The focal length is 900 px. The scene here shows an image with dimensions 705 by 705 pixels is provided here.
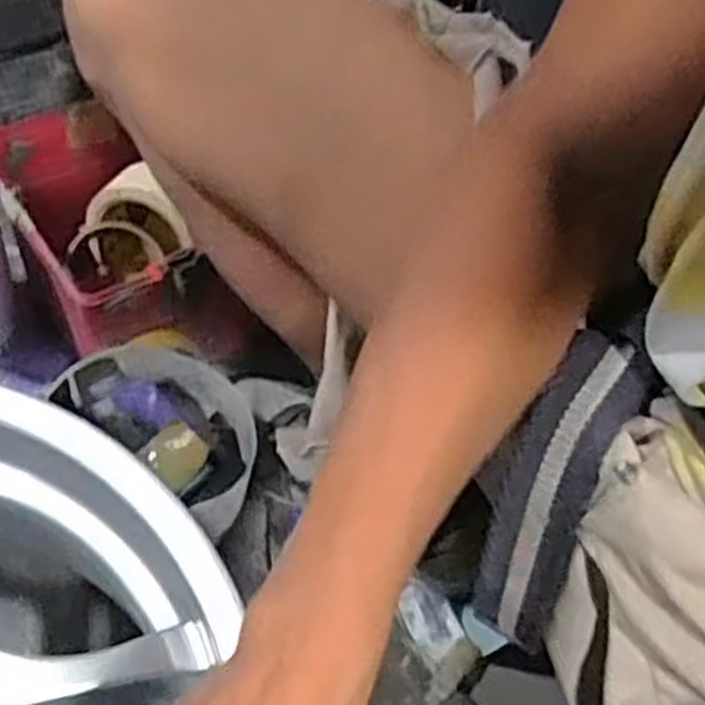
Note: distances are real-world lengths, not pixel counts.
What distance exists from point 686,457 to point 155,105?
0.303 metres

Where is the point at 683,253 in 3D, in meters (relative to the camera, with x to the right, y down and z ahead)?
(0.111, -0.033, 0.314)

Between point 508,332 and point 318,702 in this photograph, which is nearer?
point 318,702

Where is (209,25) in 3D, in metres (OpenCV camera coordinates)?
(-0.070, -0.157, 0.447)

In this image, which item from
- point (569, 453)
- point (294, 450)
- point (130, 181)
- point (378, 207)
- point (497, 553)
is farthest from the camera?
point (130, 181)

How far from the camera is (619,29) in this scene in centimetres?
30.3

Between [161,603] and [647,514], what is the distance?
0.864 feet

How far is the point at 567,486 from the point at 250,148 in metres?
0.239

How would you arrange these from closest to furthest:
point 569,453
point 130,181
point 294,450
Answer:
point 569,453 < point 294,450 < point 130,181

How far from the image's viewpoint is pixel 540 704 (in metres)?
0.661

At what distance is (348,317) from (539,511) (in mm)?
190

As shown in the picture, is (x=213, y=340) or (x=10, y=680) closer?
(x=10, y=680)

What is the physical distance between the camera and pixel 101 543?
50.1 centimetres

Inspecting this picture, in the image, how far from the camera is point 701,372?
355 mm

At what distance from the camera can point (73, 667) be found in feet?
1.392

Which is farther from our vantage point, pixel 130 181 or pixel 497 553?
pixel 130 181

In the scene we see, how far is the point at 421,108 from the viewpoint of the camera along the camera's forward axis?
0.477m

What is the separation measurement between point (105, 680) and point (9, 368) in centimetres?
38.8

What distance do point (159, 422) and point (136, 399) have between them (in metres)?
0.027

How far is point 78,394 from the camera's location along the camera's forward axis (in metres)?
0.682

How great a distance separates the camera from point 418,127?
482 millimetres

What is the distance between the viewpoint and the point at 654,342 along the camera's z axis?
0.361 meters

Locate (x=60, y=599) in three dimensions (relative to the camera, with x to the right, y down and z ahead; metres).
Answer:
(-0.226, 0.191, 0.671)
